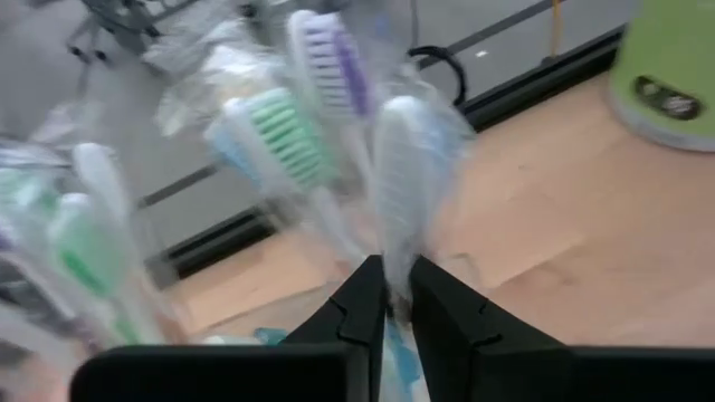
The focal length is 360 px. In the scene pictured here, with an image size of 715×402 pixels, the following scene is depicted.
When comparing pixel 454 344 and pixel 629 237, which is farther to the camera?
pixel 629 237

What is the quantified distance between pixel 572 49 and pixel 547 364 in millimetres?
290

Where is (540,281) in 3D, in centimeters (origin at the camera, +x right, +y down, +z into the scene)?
(9.9, 4.2, 19.8)

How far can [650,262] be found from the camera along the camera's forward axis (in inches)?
7.34

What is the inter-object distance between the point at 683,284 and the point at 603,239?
39 millimetres

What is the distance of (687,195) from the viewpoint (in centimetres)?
19.6

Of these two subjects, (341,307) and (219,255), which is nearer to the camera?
(341,307)

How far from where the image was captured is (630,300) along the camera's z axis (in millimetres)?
182

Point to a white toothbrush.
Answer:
[401,179]

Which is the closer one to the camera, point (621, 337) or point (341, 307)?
point (341, 307)

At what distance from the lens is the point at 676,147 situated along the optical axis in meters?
0.209

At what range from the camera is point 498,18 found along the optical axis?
1.557 meters

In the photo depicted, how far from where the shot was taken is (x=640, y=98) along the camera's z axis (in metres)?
0.229

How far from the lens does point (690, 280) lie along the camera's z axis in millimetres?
178

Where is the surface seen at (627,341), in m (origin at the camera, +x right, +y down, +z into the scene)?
(0.130, 0.066, 0.174)

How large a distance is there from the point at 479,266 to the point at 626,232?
80 millimetres

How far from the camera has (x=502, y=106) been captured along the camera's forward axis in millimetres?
253

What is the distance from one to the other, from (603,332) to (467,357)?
16.0cm
